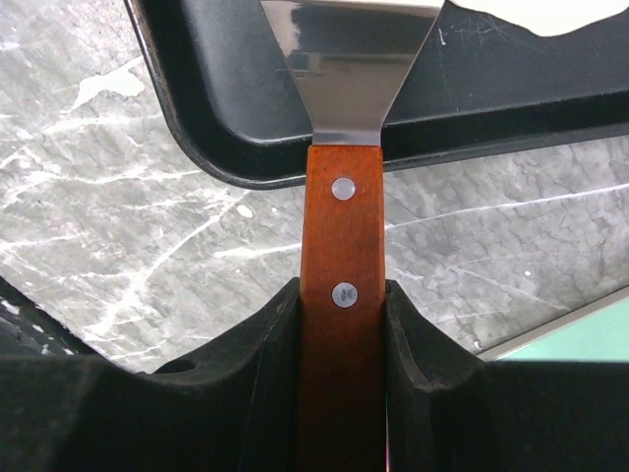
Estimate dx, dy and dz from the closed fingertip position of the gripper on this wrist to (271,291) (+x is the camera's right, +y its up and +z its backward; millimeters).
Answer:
(-35, -15, -107)

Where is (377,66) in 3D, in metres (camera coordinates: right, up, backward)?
(0.021, 0.055, -0.137)

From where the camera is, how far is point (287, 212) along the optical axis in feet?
0.760

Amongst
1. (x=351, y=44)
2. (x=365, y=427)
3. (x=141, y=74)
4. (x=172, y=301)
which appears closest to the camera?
(x=365, y=427)

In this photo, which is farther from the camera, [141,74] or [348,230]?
[141,74]

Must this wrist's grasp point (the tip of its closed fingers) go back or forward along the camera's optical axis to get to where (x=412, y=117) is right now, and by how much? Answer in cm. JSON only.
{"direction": "forward", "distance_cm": 5.6}

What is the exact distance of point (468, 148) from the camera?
19.6cm

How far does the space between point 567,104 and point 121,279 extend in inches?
10.08

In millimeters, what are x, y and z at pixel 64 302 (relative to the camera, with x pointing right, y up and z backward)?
(-142, -38, -260)

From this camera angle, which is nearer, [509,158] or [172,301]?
[509,158]

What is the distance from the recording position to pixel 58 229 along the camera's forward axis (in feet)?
0.779

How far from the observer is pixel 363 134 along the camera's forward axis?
134mm

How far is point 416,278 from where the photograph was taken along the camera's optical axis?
25.1 cm

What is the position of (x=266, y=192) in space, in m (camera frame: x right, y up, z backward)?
(-0.024, 0.023, -0.226)

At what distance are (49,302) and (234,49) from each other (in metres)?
0.180

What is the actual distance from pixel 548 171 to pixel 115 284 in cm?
24.9

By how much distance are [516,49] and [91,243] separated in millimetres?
237

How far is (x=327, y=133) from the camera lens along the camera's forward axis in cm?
13.3

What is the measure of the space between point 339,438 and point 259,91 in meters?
0.153

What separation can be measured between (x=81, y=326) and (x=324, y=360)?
0.688 feet

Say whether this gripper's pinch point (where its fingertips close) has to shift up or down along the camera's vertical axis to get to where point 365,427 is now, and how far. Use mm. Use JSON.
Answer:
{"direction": "down", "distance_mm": 31}

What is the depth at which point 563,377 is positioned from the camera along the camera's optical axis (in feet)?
0.101

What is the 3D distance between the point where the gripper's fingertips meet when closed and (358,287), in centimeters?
3.2

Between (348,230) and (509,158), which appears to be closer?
(348,230)

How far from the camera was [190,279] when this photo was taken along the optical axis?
0.252m

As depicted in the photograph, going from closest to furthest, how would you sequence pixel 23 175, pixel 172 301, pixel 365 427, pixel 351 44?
pixel 365 427 → pixel 351 44 → pixel 23 175 → pixel 172 301

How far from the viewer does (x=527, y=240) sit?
0.782 feet
